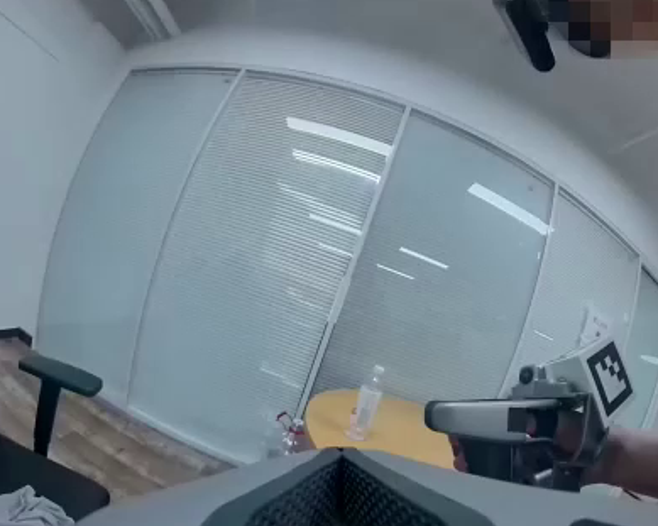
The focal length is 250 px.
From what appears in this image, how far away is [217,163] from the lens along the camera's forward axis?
59.17 inches

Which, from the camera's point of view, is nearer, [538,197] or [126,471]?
[126,471]

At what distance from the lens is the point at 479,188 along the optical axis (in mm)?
1415

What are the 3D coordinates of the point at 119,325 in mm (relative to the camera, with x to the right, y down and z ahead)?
(-1340, 330, 1341)

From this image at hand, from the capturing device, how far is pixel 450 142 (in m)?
1.473

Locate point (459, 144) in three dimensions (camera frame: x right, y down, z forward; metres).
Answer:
(0.782, -0.761, 1.471)

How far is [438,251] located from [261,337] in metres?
1.081

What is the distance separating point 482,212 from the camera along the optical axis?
138.9cm

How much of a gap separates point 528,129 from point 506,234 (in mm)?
862

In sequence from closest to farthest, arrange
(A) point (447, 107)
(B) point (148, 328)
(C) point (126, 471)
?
1. (C) point (126, 471)
2. (B) point (148, 328)
3. (A) point (447, 107)

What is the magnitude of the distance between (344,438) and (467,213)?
4.416ft

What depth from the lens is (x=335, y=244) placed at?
1394 millimetres

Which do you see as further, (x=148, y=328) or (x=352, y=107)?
(x=352, y=107)

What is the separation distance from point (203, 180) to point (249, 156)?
30.5cm

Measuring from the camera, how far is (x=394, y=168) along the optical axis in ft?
4.751

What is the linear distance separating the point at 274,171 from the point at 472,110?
1.332 meters

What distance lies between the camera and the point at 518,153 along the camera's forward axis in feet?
4.733

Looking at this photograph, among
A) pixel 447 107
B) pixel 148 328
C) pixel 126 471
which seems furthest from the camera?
pixel 447 107

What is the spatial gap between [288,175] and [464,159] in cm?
104.3

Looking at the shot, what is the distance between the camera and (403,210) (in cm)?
140.2

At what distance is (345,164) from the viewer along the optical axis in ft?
4.847

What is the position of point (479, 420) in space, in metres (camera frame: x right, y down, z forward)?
(0.119, 0.117, 0.154)

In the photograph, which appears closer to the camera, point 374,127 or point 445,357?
point 445,357
